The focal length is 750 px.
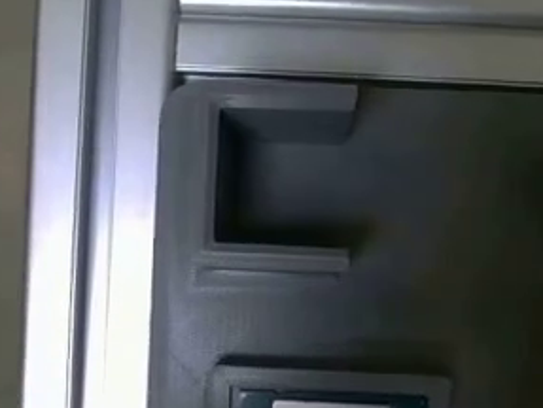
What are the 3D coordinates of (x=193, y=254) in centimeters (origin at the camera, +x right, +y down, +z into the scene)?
(-1.6, 1.1, 15.5)

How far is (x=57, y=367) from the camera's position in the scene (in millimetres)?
192

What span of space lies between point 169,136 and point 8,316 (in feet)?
2.905

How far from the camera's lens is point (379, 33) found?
200 mm

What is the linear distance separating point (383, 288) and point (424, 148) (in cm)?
3.7

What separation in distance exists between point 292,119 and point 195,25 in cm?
5.1

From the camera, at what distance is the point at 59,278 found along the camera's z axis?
194 mm

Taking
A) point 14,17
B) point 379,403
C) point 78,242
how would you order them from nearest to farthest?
point 379,403 → point 78,242 → point 14,17

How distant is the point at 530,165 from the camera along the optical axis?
0.624ft

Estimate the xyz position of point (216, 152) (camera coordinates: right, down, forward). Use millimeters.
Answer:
(-11, -10, 157)

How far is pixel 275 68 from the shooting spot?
19.9 centimetres

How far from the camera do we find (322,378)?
0.583ft

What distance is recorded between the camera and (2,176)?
1021mm

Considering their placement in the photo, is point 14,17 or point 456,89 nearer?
point 456,89

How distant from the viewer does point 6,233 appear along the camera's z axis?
39.78 inches

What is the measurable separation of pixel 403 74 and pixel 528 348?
0.077m

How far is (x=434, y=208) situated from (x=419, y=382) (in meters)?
0.044

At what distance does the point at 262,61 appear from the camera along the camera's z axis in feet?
0.655

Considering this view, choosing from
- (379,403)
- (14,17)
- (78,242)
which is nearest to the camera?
(379,403)

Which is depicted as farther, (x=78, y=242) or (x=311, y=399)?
(x=78, y=242)

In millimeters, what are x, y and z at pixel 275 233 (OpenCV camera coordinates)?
(1, 8, 189)
